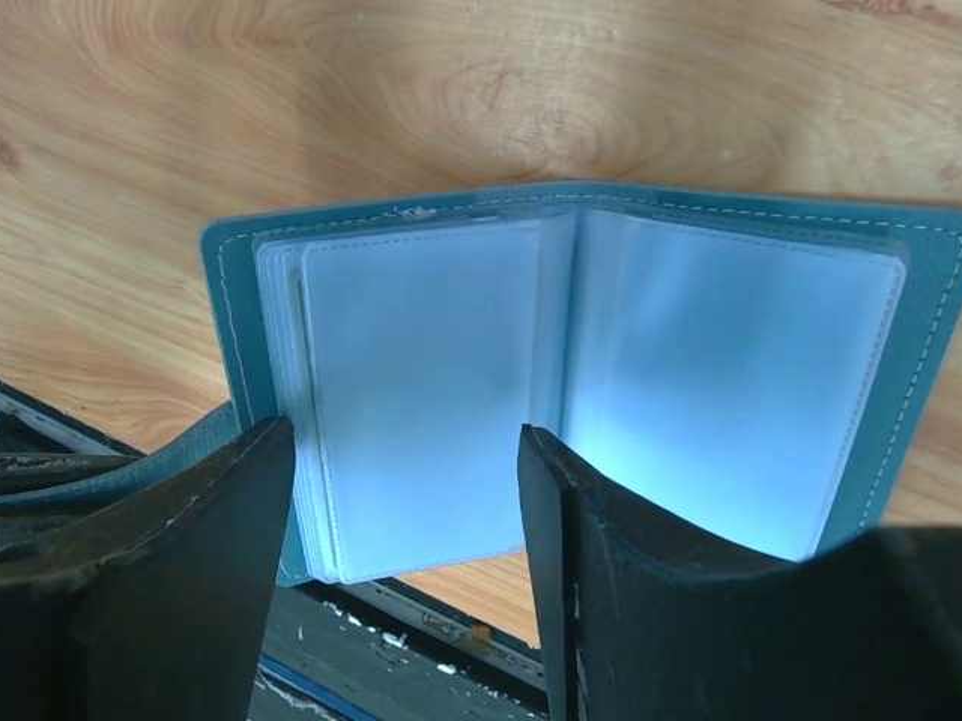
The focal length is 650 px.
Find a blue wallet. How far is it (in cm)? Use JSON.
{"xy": [704, 329], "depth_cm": 13.4}
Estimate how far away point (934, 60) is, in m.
0.111
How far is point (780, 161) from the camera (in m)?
0.128
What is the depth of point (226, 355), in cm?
13.7
